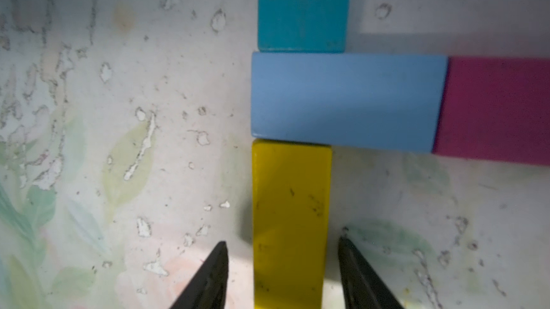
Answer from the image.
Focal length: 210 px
In the camera picture, the jaws need to travel toward the light blue block @ (346, 102) by going up.
The lateral shift required before the jaws line up with the light blue block @ (346, 102) is 1.7 centimetres to the right.
From where the picture was taken, the light blue block @ (346, 102) is about 6.8 centimetres away.
